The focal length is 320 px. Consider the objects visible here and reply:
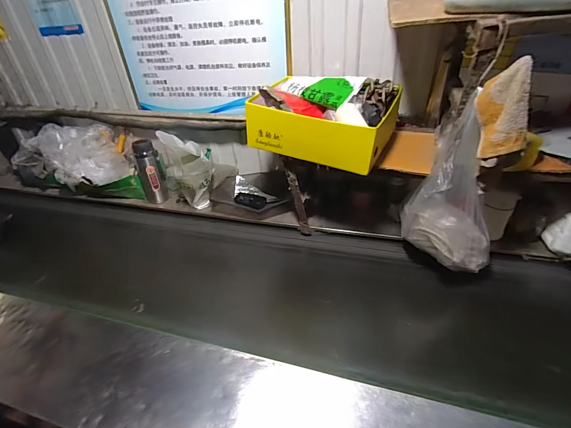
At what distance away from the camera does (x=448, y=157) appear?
744mm

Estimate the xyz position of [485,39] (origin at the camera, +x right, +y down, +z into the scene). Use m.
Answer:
(0.350, -0.308, 0.617)

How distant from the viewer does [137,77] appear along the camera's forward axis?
114.2 centimetres

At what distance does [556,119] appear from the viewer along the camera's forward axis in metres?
0.89

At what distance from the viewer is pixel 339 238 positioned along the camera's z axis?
1.02 m

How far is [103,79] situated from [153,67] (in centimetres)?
24.9

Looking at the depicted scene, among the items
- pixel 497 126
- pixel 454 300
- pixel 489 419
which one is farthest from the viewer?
pixel 454 300

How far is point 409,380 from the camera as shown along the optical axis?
69.0 centimetres

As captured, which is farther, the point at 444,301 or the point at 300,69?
the point at 300,69

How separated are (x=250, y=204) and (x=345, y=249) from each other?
36.7 cm

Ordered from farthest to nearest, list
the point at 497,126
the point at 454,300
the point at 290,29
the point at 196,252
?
the point at 196,252 → the point at 290,29 → the point at 454,300 → the point at 497,126

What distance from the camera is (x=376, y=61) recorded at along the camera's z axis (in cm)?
95.1

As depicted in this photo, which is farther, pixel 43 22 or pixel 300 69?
pixel 43 22

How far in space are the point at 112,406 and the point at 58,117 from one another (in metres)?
1.23

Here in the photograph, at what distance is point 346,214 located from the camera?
108.0 centimetres

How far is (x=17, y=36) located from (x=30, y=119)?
1.009 feet

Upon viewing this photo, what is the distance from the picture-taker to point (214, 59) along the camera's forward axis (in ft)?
3.42

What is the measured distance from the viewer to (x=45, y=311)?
30.23 inches

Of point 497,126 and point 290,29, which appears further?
point 290,29

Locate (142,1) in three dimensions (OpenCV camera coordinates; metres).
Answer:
(-0.445, -0.654, 0.997)

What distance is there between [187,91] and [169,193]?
1.257 feet

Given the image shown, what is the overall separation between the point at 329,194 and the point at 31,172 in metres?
1.18

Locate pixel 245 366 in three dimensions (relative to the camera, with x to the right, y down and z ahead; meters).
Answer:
(-0.082, 0.305, 0.632)
